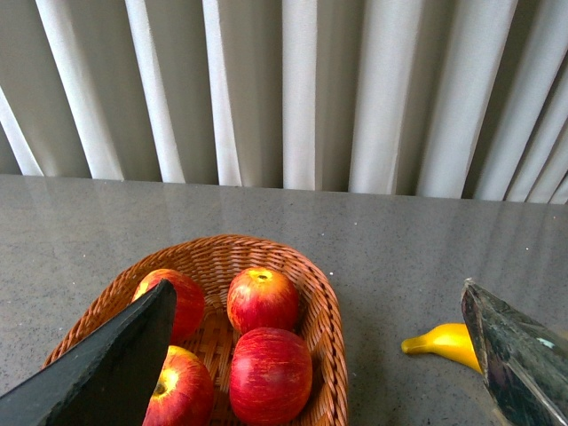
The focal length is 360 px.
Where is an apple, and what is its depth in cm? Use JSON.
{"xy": [271, 364], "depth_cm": 25.8}
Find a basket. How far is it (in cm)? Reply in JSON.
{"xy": [211, 259], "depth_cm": 43.0}
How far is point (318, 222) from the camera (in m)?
0.602
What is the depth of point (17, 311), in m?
0.428
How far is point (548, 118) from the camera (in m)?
0.571
